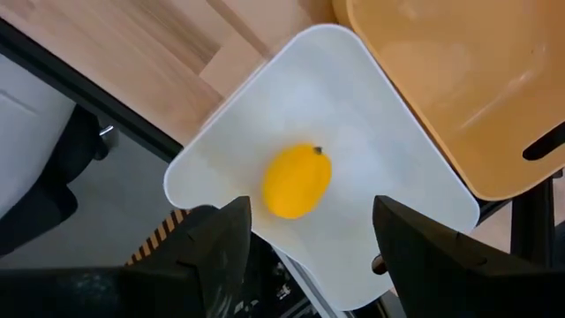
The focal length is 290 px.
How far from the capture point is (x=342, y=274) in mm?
252

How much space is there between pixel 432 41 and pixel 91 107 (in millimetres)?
270

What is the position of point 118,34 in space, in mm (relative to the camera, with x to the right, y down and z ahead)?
(-117, -88, 197)

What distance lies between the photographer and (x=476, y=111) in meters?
0.256

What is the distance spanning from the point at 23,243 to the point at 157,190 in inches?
26.76

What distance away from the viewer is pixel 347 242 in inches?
11.45

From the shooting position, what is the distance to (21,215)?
47.8 cm

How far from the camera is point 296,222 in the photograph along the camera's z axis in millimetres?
272

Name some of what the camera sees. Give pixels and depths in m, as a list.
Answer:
- white bin (380,159): 0.267 m
- yellow lemon (297,180): 0.224 m

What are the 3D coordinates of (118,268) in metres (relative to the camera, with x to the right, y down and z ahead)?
(-0.021, 0.014, 0.036)

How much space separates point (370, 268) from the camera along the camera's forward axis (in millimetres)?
259

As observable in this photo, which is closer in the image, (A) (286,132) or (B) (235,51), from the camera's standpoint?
(B) (235,51)

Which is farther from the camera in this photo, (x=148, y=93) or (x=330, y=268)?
(x=330, y=268)

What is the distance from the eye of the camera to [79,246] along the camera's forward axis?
1.283 m

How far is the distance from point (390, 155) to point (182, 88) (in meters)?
0.188

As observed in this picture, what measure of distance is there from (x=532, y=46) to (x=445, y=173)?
0.146 m

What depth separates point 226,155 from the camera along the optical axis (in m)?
0.233

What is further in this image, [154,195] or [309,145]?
[154,195]
